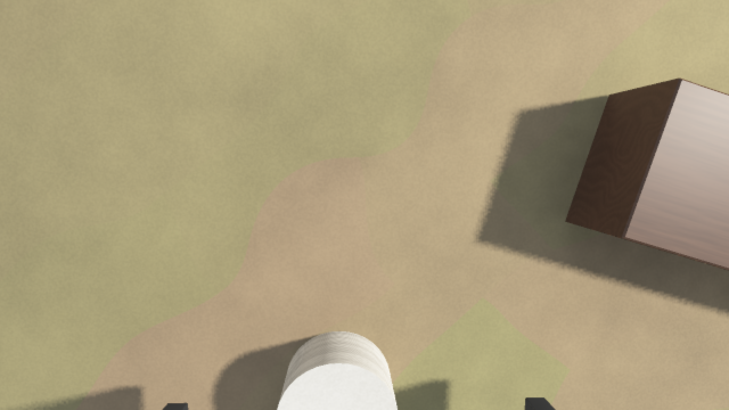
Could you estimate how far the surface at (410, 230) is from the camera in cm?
12.6
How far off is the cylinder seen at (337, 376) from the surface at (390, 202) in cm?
5.1
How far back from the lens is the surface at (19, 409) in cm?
12.6
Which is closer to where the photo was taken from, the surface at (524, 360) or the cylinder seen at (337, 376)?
cylinder seen at (337, 376)
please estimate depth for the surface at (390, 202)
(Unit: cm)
12.5
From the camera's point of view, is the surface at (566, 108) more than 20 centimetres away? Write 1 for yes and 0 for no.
0
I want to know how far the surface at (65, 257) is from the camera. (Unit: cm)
12.2
